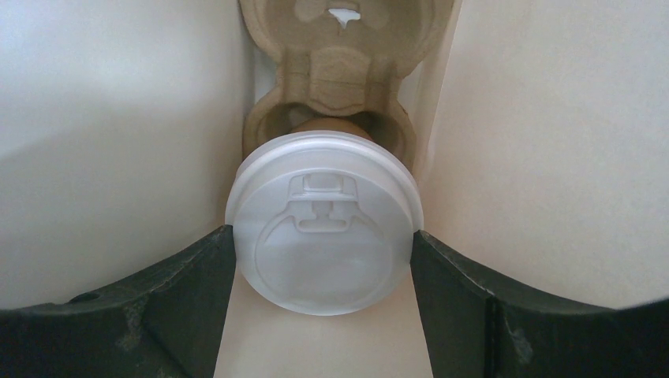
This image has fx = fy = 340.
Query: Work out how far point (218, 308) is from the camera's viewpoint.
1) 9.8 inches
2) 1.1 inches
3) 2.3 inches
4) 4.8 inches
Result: 4) 4.8 inches
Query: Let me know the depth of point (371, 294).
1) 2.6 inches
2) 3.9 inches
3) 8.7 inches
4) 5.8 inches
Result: 4) 5.8 inches
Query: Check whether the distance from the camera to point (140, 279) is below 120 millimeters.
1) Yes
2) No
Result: 1) Yes
